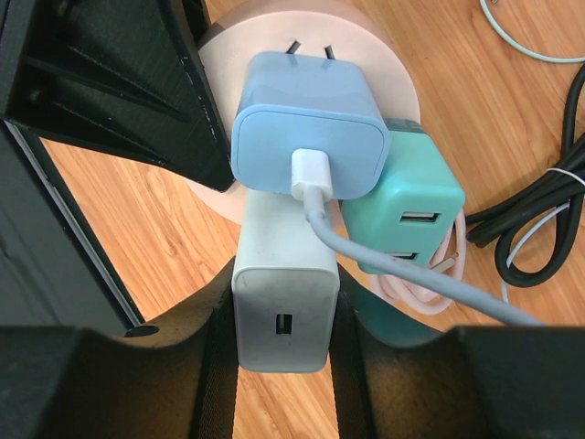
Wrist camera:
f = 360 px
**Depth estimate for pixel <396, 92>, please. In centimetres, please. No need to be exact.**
13

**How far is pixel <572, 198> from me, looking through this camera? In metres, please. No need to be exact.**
0.24

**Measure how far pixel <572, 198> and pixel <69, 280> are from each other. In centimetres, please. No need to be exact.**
41

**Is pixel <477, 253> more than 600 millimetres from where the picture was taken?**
No

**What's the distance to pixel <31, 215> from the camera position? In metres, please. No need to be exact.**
0.32

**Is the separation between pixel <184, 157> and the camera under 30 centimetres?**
Yes

